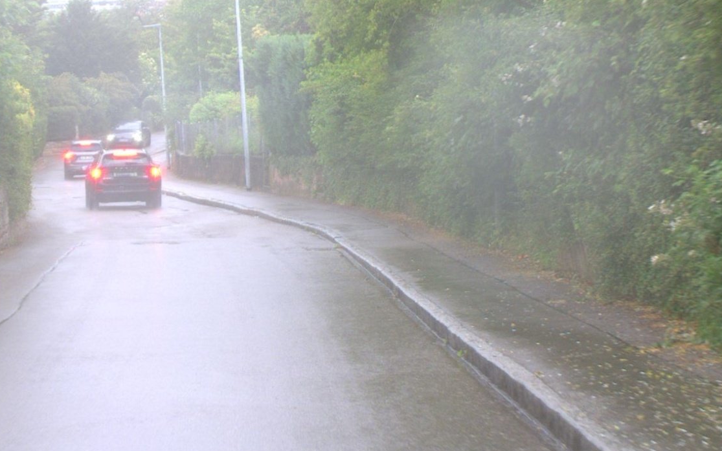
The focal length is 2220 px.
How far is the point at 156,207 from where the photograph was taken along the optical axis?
53642 millimetres

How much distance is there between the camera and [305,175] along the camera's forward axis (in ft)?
172

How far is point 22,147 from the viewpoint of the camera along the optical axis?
33.2 m

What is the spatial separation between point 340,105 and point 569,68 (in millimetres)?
23069

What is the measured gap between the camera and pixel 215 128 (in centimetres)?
7560

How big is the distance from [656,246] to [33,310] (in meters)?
7.46

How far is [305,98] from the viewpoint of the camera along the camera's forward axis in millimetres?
49145

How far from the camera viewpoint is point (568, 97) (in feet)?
63.1

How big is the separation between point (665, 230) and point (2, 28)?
1293 centimetres

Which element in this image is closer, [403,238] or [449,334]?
[449,334]

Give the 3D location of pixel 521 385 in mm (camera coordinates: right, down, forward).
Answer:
(989, 984, 13761)

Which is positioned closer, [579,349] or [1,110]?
[579,349]

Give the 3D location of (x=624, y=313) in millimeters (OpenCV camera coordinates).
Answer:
(2210, 735, 18739)

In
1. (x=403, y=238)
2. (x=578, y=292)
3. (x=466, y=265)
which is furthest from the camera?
(x=403, y=238)

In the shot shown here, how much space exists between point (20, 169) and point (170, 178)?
2025 centimetres

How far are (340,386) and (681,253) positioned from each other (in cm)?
325

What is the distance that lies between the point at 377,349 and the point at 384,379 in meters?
2.55

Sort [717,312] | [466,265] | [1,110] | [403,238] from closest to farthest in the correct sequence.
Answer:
1. [717,312]
2. [466,265]
3. [1,110]
4. [403,238]

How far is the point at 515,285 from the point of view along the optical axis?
2342cm

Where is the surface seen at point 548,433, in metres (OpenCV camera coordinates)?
(1.06, 1.17, 12.69)

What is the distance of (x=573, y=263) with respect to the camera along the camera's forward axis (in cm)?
2428

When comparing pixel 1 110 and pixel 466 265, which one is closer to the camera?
pixel 466 265

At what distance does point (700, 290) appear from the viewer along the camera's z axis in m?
16.3
